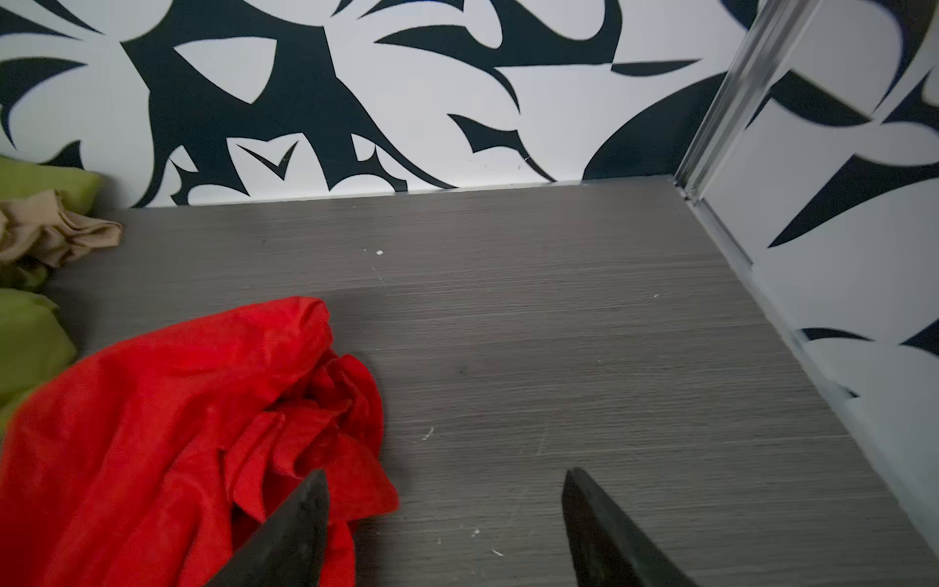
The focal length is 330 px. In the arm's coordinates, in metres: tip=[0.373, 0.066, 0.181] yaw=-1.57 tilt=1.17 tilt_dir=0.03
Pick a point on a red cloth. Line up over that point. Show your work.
Red cloth: pixel (167, 441)
Spot straight below the gripper: (468, 547)
Offset right in the image ≈ -0.161 m
Offset up in the image ≈ 0.040 m
Image right, in the arm's axes = (cos(yaw), sin(yaw)) = (cos(-1.57), sin(-1.57)) = (0.001, -1.000)
Image up, in the arm's axes = (-sin(yaw), cos(yaw)) = (1.000, 0.001)
Move = offset right × image right + offset up × image up = -0.161 × (0.001, -1.000) + 0.040 × (1.000, 0.001) = (0.040, 0.161) m
Target = tip + move = (0.373, 0.066) + (0.040, 0.161) = (0.413, 0.227) m
Distance to move = √(0.040² + 0.161²) = 0.166 m
Lined up already (within 0.02 m)? 0.166 ≥ 0.02, so no
